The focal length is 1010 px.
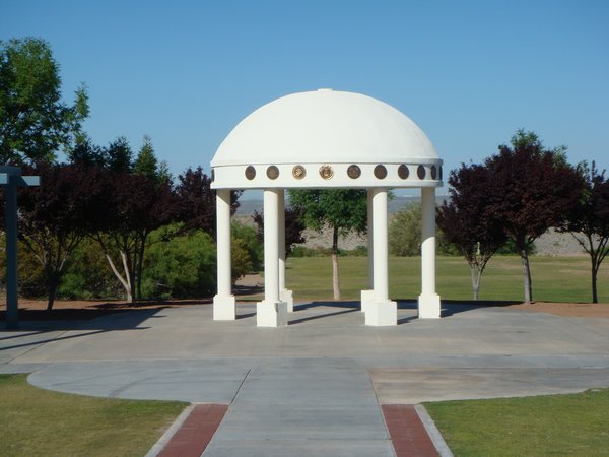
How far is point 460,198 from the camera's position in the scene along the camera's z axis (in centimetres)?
3003

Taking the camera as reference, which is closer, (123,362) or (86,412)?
(86,412)

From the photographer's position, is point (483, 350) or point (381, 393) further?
point (483, 350)

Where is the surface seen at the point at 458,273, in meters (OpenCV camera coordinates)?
(8.82, 2.59, 58.22)

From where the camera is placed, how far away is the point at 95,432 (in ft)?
42.4

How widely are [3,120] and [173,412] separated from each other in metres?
39.1

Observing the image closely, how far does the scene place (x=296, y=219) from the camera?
3909cm

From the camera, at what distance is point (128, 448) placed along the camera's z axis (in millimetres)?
11984

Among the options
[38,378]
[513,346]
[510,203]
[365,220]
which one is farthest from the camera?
[365,220]

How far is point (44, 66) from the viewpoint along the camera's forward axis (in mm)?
52375

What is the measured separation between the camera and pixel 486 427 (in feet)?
42.4

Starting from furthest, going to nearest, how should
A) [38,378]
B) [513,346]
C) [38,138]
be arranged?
[38,138] → [513,346] → [38,378]

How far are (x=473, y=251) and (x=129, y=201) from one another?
13077mm

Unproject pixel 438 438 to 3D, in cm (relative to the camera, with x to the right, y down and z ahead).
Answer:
(163, 255, 1234)

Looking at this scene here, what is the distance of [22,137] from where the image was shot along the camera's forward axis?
52094 mm

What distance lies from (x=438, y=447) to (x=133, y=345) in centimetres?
1069

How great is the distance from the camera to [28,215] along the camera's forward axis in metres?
27.9

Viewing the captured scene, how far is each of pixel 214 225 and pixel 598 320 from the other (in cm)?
1650

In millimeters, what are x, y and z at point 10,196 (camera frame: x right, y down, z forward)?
(-6922, -753, 23906)

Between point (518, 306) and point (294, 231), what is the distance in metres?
12.0

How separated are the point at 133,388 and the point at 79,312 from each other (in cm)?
1275

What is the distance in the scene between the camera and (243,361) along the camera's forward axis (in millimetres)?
18938

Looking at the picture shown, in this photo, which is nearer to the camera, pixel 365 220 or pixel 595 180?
pixel 595 180
